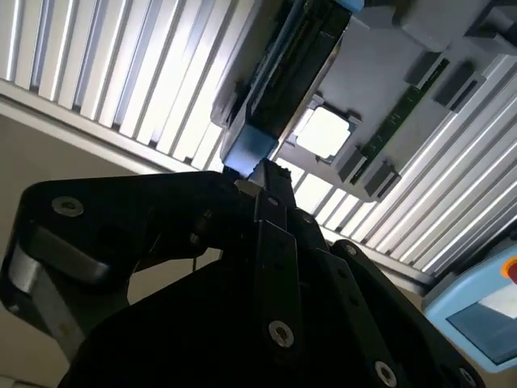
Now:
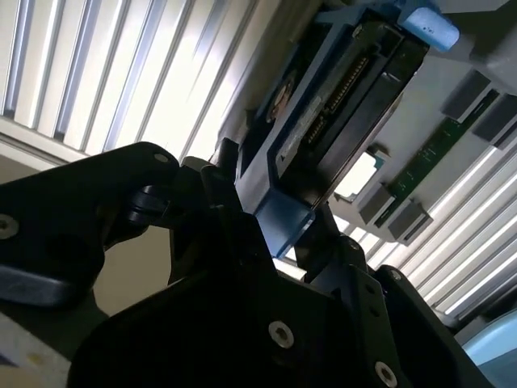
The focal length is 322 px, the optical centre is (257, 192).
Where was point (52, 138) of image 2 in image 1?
[71, 110]
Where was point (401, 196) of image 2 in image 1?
[372, 155]
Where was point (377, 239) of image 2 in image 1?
[357, 200]
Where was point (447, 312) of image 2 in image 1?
[423, 270]
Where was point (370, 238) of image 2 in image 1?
[350, 199]
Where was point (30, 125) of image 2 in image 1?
[51, 99]
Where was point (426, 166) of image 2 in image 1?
[393, 128]
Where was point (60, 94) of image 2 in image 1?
[76, 74]
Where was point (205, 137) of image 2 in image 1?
[201, 109]
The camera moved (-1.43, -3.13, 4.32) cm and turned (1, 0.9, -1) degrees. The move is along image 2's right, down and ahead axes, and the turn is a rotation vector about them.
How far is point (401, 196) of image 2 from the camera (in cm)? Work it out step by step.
Match in image 1: (372, 155)
Lens distortion: small
With the camera's turn undone = (372, 155) rotated by (-1, -0.9, 1) degrees = (367, 163)
Parallax in x = 367 − 401 = -34 px
Pixels from centre = 367 − 257 = 110 px
Depth = (focal length × move right − pixels from centre × move ahead) / parallax = (322 × (-1.43) − 110 × 4.32) / (-34) = (-460.46 − 475.2) / (-34) = -935.66 / (-34) = 27.5 cm
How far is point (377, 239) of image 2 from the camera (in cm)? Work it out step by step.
Match in image 1: (357, 200)
Lens distortion: small
With the camera's turn undone = (357, 200) rotated by (-1, -0.9, 1) degrees = (351, 207)
Parallax in y = 207 − 239 = -32 px
Pixels from centre = 207 − 192 = 15 px
Depth = (focal length × move down − pixels from centre × move ahead) / parallax = (322 × (-3.13) − 15 × 4.32) / (-32) = (-1007.86 − 64.8) / (-32) = -1072.66 / (-32) = 33.5 cm
